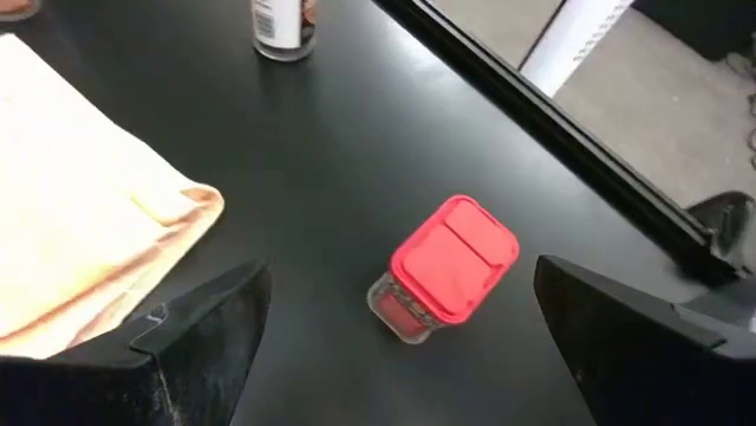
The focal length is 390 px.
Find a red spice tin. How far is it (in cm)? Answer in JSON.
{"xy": [455, 256], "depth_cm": 20.0}
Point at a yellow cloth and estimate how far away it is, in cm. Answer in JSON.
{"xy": [106, 214], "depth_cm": 22.3}
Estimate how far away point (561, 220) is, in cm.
32.4
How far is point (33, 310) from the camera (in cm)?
20.6
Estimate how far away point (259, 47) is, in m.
0.340
